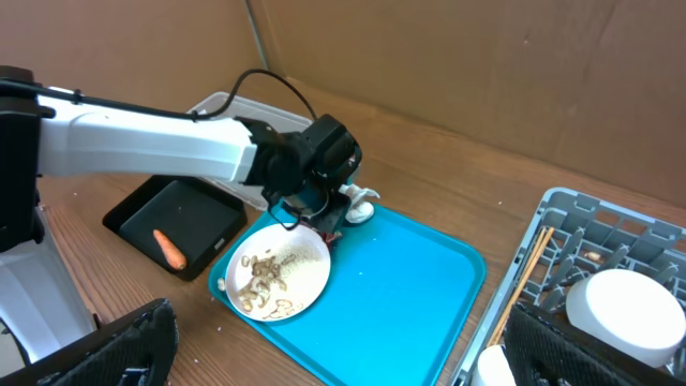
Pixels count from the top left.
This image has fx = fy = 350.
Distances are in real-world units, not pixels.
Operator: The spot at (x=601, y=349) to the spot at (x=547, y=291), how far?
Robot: 54.3cm
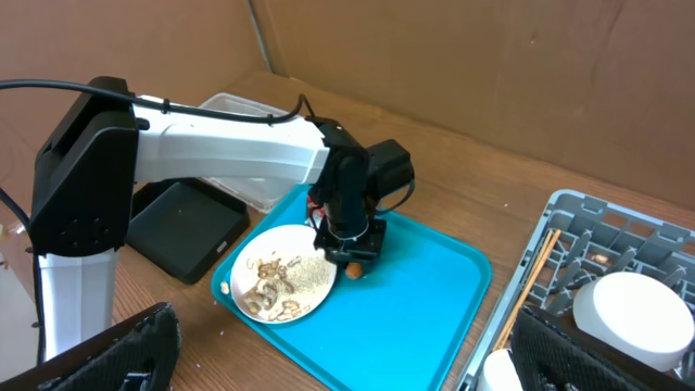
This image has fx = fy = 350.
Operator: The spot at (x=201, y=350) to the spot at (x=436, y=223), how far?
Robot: 45.2cm
